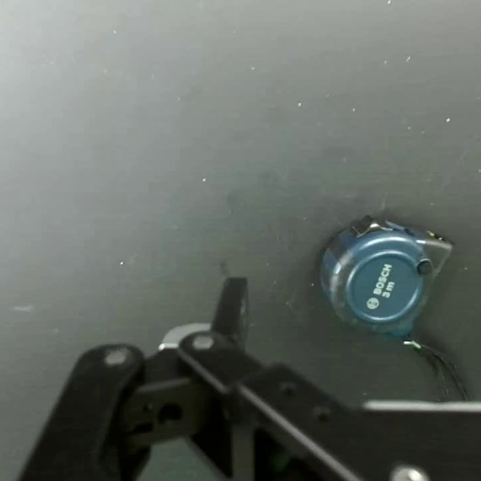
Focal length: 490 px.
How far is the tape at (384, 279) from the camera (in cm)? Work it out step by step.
True size ≈ 6.0 cm
Edges: (327, 246), (427, 296)
Size in pixels = √((427 - 327)² + (296 - 246)²) = 112 px
Distance from the camera = focal length × true size / size in pixels = 490 × 6.0 / 112 = 26.2 cm
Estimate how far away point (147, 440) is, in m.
0.115
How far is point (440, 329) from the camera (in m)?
0.314
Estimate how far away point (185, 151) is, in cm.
26.1
